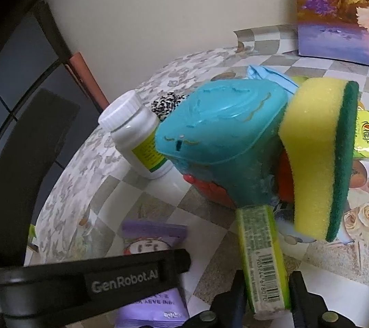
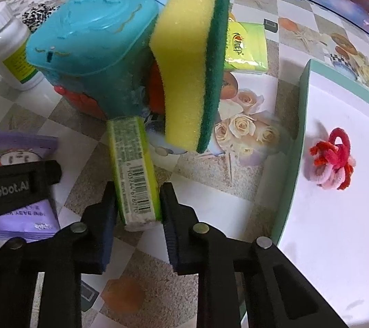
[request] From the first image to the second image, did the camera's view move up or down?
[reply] Down
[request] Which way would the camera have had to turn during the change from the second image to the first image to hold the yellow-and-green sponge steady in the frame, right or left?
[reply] Right
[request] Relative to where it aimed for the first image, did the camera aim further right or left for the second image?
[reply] Right
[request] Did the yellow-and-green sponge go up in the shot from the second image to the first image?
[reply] No
